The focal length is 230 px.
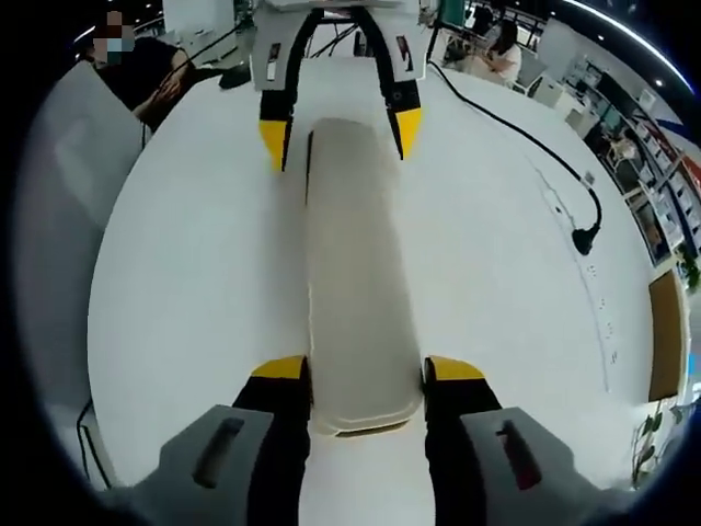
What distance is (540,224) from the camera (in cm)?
20.6

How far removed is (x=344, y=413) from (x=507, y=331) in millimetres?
137

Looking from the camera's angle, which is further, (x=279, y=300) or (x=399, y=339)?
(x=279, y=300)

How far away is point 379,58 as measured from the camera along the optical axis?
11.3 centimetres

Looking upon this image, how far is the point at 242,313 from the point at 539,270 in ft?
0.84

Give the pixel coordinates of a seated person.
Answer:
(142, 66)

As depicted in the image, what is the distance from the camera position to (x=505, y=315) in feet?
0.51

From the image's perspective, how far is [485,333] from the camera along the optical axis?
5.78 inches

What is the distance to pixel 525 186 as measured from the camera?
23.2 centimetres

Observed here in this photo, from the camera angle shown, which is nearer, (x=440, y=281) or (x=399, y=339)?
(x=399, y=339)

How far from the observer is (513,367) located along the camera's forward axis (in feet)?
0.45

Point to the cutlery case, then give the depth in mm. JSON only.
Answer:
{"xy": [360, 285], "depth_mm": 120}

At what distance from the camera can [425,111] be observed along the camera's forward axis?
0.28 m

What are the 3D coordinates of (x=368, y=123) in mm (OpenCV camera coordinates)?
(7, -156, 243)

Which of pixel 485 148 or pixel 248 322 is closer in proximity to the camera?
pixel 248 322

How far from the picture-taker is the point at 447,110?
0.29m

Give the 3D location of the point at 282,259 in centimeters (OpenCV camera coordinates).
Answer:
(-5.7, 0.3, 15.7)

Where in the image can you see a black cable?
[515,126]

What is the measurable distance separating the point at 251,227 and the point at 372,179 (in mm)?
100

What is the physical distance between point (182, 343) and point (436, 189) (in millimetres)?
248
